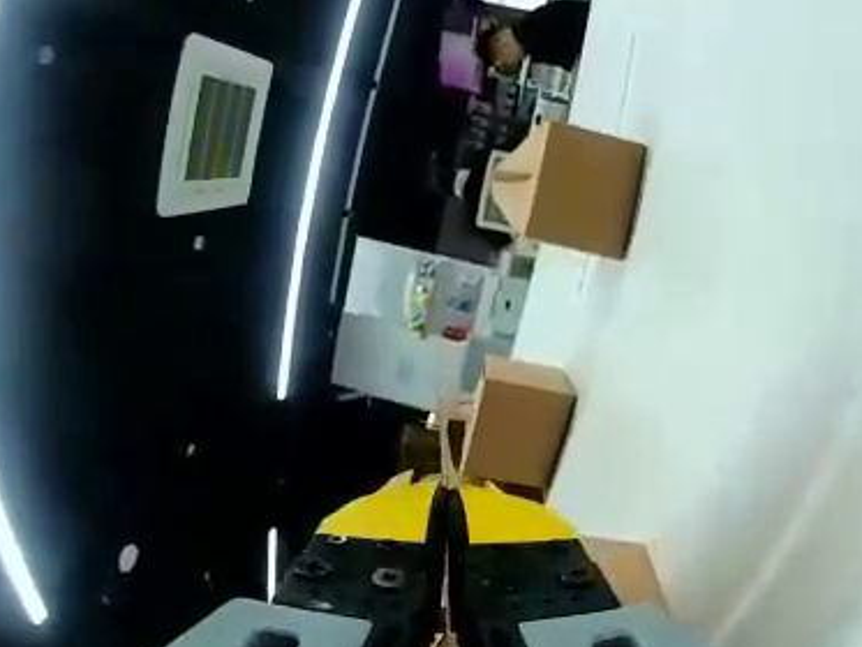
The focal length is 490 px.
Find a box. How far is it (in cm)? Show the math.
Pixel: (567, 186)
Edges: (552, 242), (578, 127)
Apparent size = sqrt((578 - 552)^2 + (242 - 127)^2) = 118 px
Physical size: about 9.3 cm
Depth = focal length * physical size / apparent size = 490 * 9.3 / 118 = 38.6 cm
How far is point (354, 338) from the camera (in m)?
5.590
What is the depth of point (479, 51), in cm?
252.5
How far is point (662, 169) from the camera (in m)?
0.317
